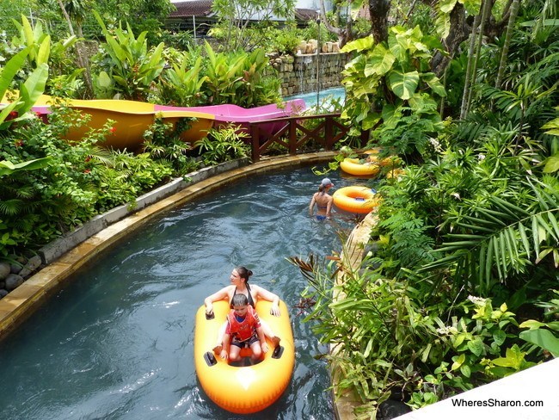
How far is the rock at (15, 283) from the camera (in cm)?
459.8
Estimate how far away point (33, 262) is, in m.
4.883
